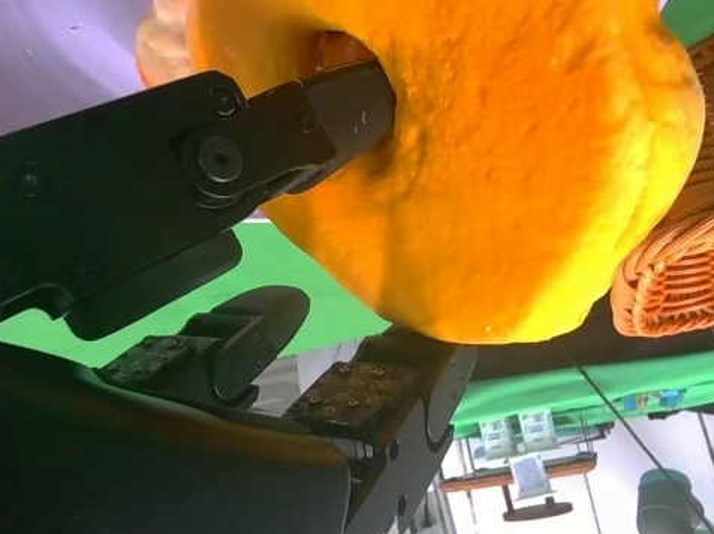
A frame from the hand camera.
The surface at 699,440 is at a depth of 166 cm.
The distance between the camera and the surface at 437,531 comes out to 135 cm.
The estimated distance from the surface at 437,531 to the surface at 672,479 is 57 cm.
Looking at the surface at 45,2 and the surface at 698,424, what sits nearer the lens is the surface at 45,2.
